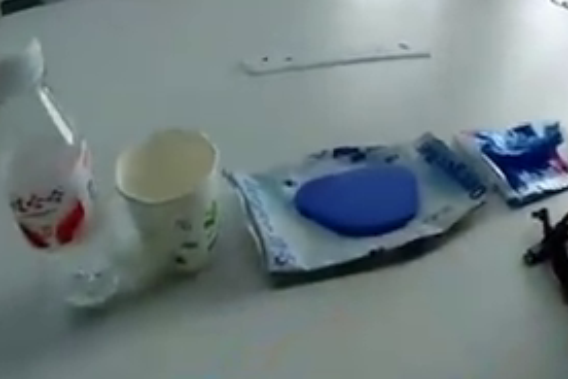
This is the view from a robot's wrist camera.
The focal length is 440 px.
- In the real world, how wide is the blue disc?
- Approximately 0.102 m
- Let me check the distance from the paper cup at <169, 171> to the blue disc at <361, 200>.
- Approximately 0.152 m
- Find the distance between the blue disc and the camera.
- Approximately 0.352 m
- Looking at this photo, what's the depth of the paper cup?
- Approximately 0.283 m
